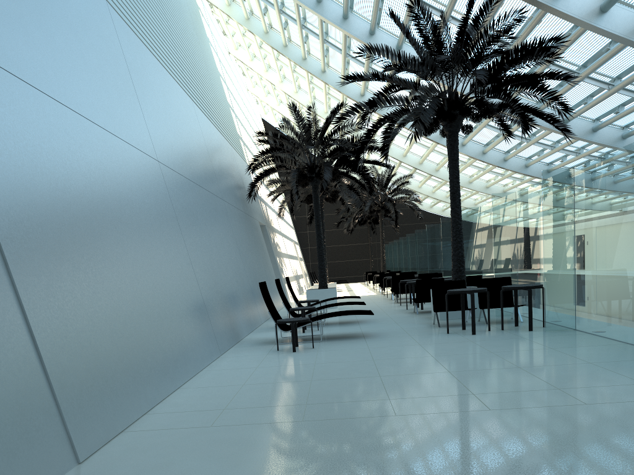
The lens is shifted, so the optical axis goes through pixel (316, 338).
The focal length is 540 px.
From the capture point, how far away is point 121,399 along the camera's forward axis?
16.4 feet

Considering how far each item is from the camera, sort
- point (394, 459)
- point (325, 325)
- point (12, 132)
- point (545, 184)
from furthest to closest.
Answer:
point (325, 325)
point (545, 184)
point (12, 132)
point (394, 459)

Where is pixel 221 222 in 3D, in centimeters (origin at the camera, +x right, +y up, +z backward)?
(-221, 265, -1246)

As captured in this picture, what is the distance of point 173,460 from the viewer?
3.98 metres

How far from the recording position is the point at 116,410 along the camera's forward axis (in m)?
4.83

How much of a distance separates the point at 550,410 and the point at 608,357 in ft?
8.50

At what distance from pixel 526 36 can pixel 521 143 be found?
29.3 feet

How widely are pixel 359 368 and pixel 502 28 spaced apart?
8.18m

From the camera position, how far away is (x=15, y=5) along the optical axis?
5.20 meters

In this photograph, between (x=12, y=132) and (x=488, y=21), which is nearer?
(x=12, y=132)

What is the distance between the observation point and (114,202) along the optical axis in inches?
246

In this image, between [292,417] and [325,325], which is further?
[325,325]

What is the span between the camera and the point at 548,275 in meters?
8.93

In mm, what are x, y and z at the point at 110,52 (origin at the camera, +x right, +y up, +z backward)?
(-2982, 4129, -7796)

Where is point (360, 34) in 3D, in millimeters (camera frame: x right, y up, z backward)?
(1348, 9497, -16906)

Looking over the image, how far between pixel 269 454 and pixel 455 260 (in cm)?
933

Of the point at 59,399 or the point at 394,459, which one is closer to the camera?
the point at 394,459

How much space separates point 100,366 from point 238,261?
8619 millimetres

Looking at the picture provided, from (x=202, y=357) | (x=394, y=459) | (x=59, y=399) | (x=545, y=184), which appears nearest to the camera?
(x=394, y=459)

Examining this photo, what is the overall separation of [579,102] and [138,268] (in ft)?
50.4

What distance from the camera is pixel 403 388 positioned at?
5749mm

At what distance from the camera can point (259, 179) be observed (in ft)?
57.0

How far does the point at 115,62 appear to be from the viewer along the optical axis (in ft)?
25.9
